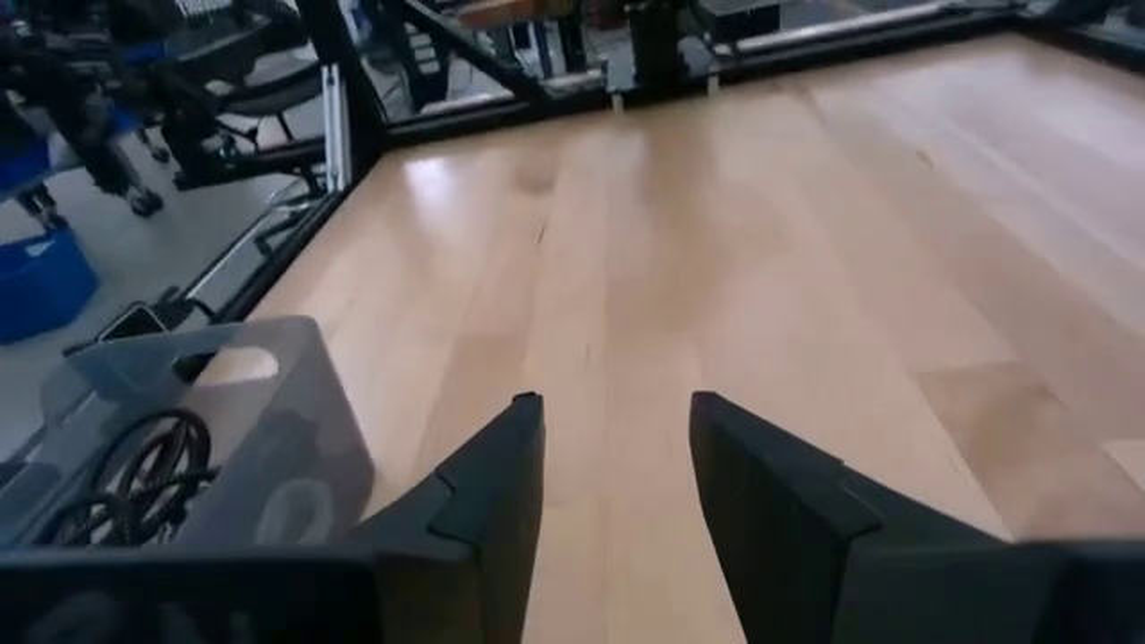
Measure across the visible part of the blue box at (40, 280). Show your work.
Real size ≈ 36.2 cm
Edge pixels: (29, 239), (53, 327)
Size in the image = sqrt((53 - 29)^2 + (327 - 239)^2) = 91 px
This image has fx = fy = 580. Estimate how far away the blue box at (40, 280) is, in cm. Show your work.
Distance from the camera = focal length * real size / size in the image = 580 * 36.2 / 91 = 230.7 cm
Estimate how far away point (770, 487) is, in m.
0.073
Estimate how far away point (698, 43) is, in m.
0.728
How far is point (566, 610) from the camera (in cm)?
20.3
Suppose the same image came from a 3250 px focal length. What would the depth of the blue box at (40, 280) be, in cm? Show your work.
Distance from the camera = focal length * real size / size in the image = 3250 * 36.2 / 91 = 1292.9 cm
